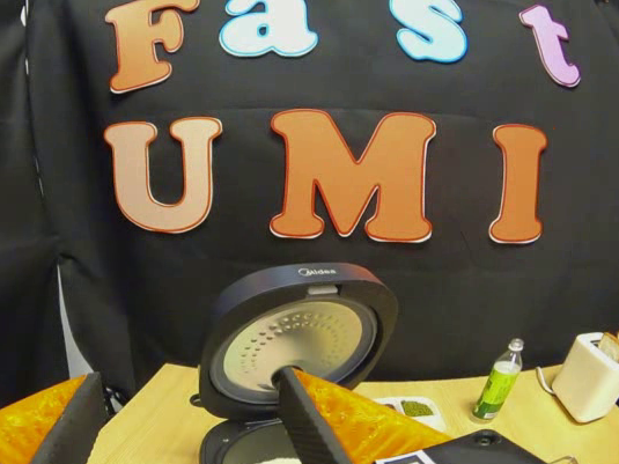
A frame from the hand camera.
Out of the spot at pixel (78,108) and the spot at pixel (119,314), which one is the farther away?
spot at pixel (119,314)
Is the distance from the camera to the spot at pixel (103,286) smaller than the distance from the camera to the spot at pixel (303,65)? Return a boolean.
false
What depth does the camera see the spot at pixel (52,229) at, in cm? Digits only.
84.2
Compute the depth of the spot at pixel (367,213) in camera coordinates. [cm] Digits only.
79.4
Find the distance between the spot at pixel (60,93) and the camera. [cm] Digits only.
76.0
